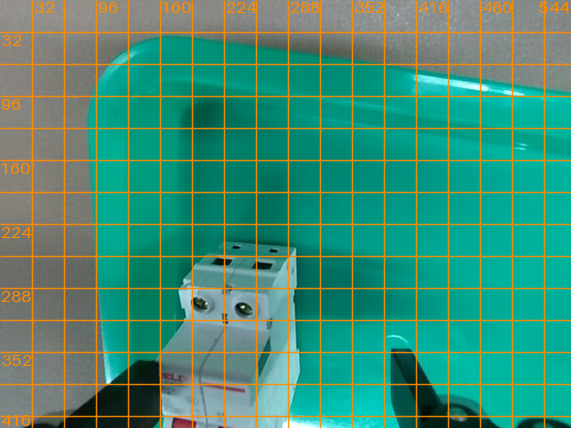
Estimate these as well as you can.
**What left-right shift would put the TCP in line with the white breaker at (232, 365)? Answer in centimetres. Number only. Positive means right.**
-1.3

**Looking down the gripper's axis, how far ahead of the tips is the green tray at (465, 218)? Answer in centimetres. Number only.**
1.4

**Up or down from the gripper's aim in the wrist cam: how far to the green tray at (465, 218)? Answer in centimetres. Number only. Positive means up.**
5.5

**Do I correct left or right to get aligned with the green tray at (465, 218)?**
right

